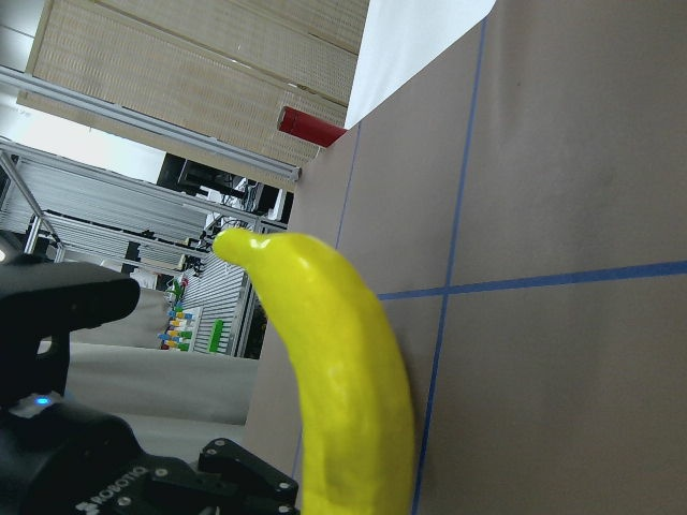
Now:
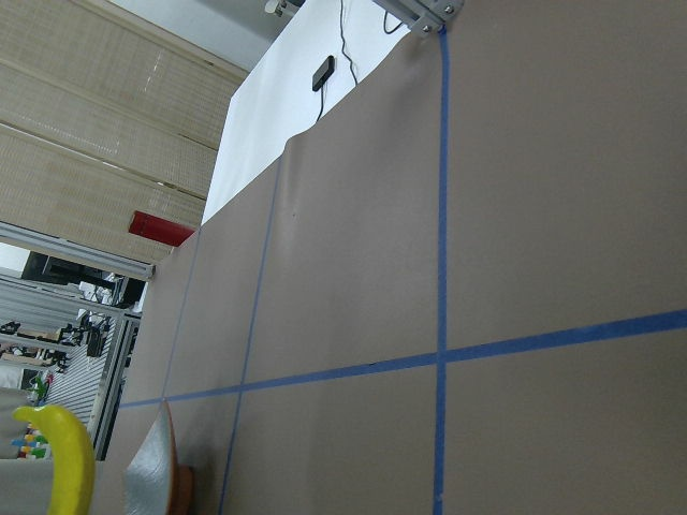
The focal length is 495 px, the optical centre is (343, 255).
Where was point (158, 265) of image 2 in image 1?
[304, 168]
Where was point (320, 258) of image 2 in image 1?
[575, 132]
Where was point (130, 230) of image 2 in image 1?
[281, 128]
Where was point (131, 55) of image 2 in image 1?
out of view
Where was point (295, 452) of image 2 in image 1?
[551, 366]
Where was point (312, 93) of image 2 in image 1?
out of view
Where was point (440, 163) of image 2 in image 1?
out of view
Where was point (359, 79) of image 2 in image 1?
out of view
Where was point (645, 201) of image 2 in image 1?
out of view
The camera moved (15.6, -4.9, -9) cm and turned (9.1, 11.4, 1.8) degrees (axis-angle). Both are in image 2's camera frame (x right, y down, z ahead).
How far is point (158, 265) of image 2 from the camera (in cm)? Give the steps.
Same point in image 1: (304, 168)
Lens distortion: small
Without the rotation = (304, 168) rotated by (-9.1, -11.4, -1.8) degrees = (202, 249)
Parallax in x = 202 − 158 = 44 px
Pixels from centre = 202 − 343 = -141 px
Depth = (focal length × move right − pixels from centre × move ahead) / parallax = (495 × 15.6 − (-141) × (-9)) / 44 = (7722 − 1269) / 44 = 6453 / 44 = 146.7 cm
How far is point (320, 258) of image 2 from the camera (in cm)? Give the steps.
Same point in image 1: (575, 132)
Lens distortion: small
Without the rotation = (575, 132) rotated by (-9.1, -11.4, -1.8) degrees = (457, 213)
Parallax in x = 457 − 320 = 137 px
Pixels from centre = 457 − 343 = 114 px
Depth = (focal length × move right − pixels from centre × move ahead) / parallax = (495 × 15.6 − 114 × (-9)) / 137 = (7722 − (-1026)) / 137 = 8748 / 137 = 63.9 cm
